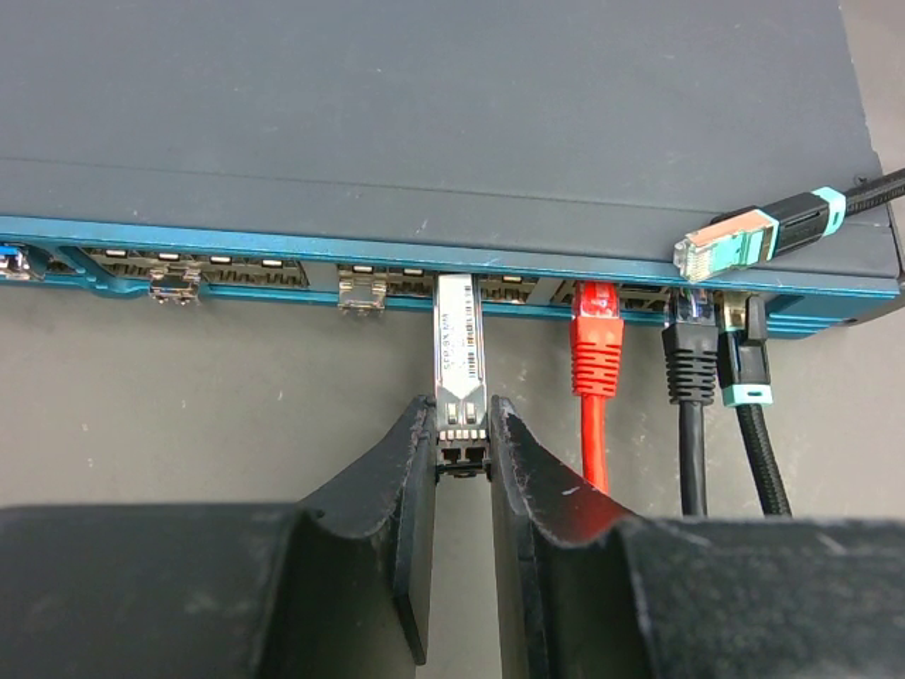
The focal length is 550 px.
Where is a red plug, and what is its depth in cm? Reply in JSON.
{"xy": [598, 326], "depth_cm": 15.4}
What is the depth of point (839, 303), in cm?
16.2
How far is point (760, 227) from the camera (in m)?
0.139
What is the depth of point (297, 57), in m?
0.159
